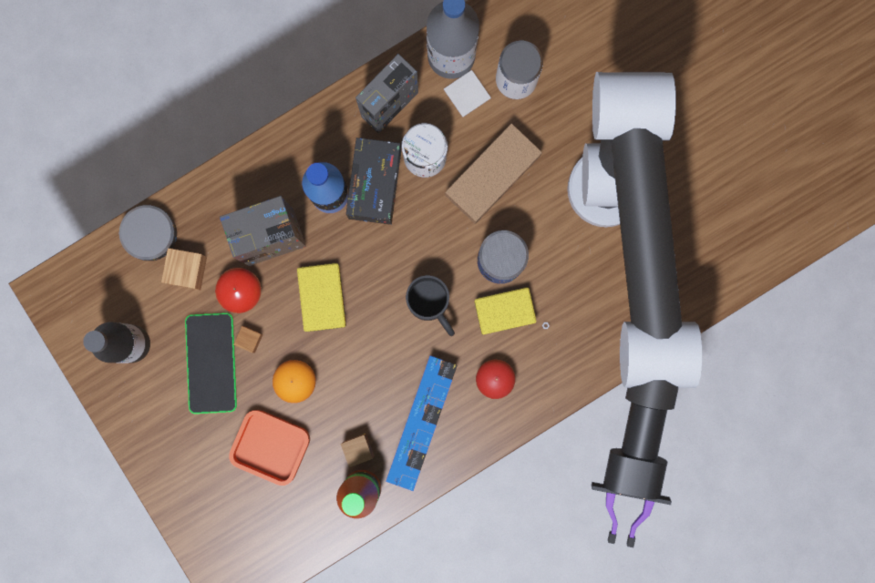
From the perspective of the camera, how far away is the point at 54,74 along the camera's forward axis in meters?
2.768

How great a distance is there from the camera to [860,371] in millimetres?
2737

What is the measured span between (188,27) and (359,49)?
357 mm

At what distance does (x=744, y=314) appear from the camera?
107.97 inches

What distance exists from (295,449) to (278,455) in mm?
29

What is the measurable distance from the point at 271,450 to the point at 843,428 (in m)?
1.259

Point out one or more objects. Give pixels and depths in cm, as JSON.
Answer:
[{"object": "can", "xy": [148, 233], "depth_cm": 207.7}, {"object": "box", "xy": [262, 231], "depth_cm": 193.8}]

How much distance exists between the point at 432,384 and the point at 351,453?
0.161m

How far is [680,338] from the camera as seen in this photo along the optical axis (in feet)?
6.036

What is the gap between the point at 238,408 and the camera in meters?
2.097

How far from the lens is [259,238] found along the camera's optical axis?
193.8 cm

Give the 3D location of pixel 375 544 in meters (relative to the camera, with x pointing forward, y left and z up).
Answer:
(2.717, 0.126, -0.512)

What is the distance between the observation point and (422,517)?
2.720 m

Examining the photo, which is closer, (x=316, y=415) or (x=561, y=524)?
(x=316, y=415)

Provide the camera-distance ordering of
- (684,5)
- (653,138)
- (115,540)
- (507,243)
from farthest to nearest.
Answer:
(115,540) > (684,5) > (507,243) > (653,138)

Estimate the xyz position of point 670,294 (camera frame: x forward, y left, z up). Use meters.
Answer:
(1.835, -0.318, -0.004)

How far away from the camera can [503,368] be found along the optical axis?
2050mm

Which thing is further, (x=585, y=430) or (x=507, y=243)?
(x=585, y=430)
